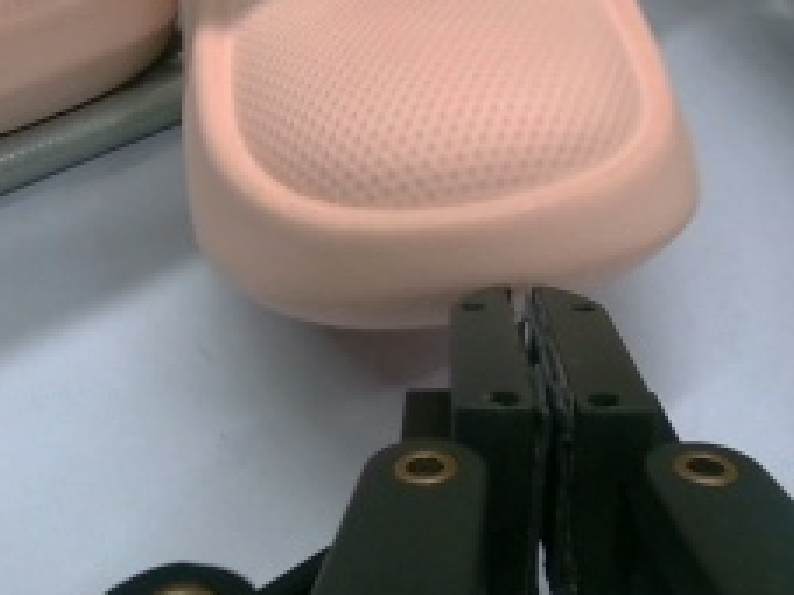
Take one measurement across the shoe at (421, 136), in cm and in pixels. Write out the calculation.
Physical size ≈ 7.7 cm
Opposite edges: (187, 136), (683, 136)
Size in pixels = 683 − 187 = 496 px
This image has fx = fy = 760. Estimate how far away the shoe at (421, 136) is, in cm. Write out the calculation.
Distance = focal length × physical size ÷ size in pixels = 760 × 7.7 ÷ 496 = 11.8 cm
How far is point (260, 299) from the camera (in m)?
0.11
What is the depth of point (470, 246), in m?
0.11
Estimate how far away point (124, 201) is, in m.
0.17
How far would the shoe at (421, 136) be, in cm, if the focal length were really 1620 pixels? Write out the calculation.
Distance = focal length × physical size ÷ size in pixels = 1620 × 7.7 ÷ 496 = 25.1 cm
